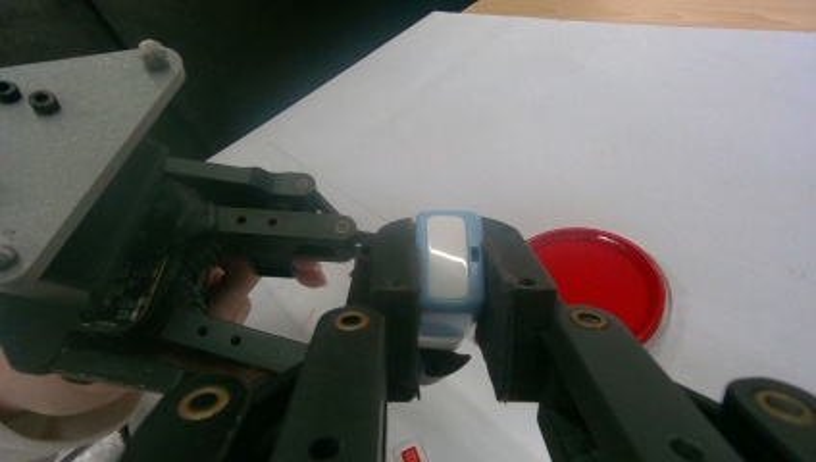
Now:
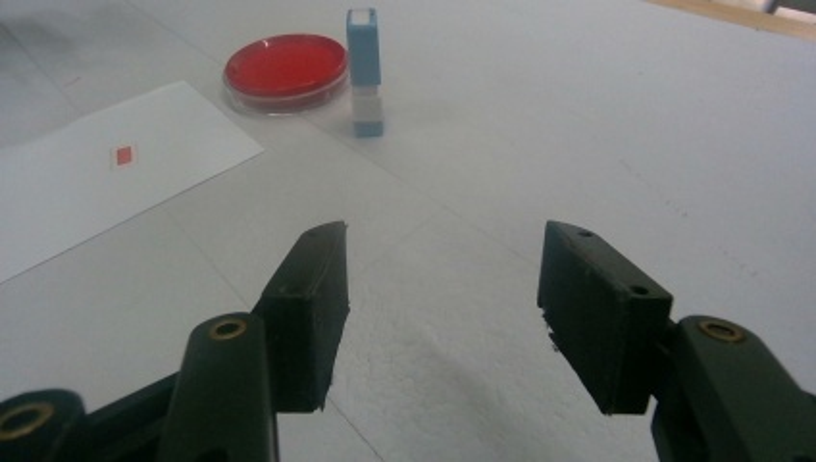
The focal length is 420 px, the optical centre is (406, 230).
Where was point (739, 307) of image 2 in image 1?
out of view
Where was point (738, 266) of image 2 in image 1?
out of view
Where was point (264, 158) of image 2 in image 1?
out of view
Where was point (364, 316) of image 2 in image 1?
out of view
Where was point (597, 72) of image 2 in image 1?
out of view
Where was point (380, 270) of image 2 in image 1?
out of view
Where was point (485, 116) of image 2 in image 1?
out of view
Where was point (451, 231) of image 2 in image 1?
out of view
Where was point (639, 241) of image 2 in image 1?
out of view
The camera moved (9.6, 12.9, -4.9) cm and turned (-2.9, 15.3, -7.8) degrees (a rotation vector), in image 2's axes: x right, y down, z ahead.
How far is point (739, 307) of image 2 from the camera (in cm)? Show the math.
Match in image 1: out of view, so can't triangulate
Estimated depth ≈ 15.7 cm
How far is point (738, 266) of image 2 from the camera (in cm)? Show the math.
Match in image 1: out of view, so can't triangulate
Estimated depth ≈ 17.0 cm
